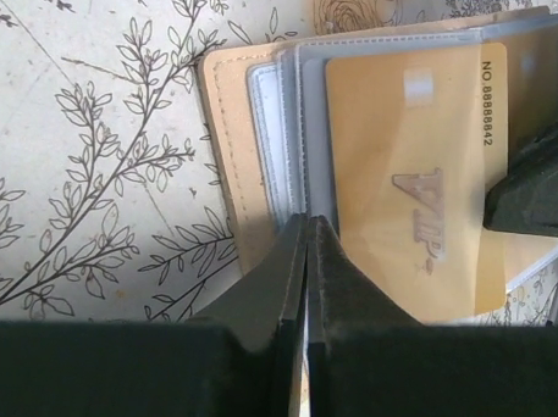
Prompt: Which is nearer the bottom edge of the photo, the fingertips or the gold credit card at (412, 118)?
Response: the fingertips

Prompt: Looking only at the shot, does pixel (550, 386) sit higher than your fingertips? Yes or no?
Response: no

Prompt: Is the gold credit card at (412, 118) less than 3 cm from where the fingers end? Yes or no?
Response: no

